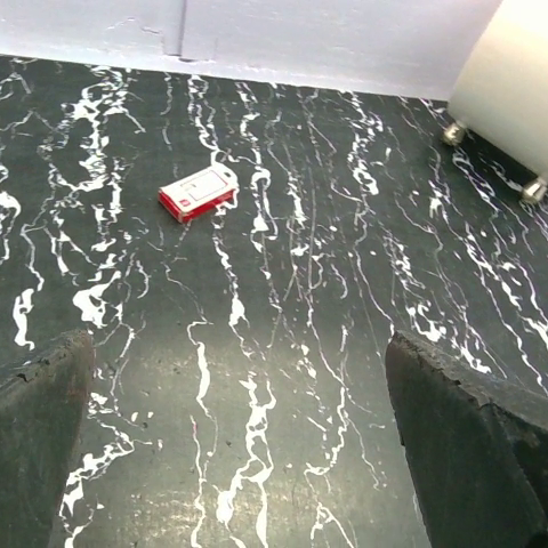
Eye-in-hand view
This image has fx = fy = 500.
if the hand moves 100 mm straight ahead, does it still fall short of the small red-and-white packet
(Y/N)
Y
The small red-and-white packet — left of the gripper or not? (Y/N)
Y
